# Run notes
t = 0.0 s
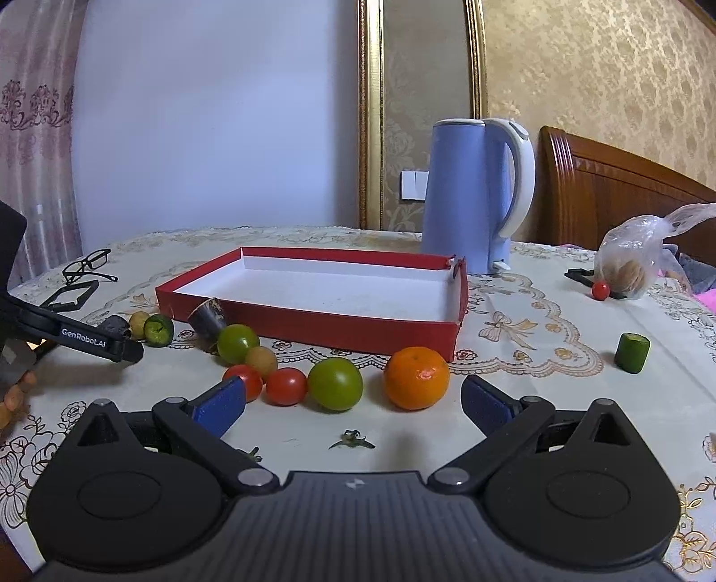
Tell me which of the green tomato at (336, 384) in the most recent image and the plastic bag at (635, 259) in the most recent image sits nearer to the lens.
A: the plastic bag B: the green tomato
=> B
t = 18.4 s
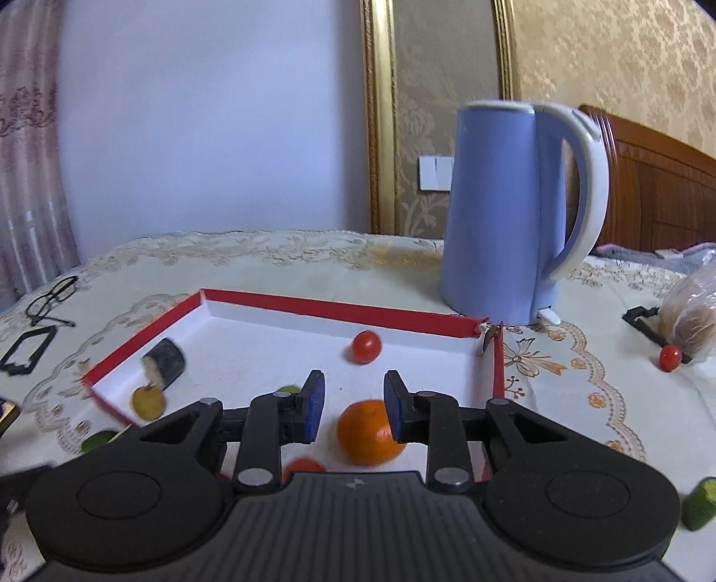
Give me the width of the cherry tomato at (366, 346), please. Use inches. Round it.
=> 1 inch
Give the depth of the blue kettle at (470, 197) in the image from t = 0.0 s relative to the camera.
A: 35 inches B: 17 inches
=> B
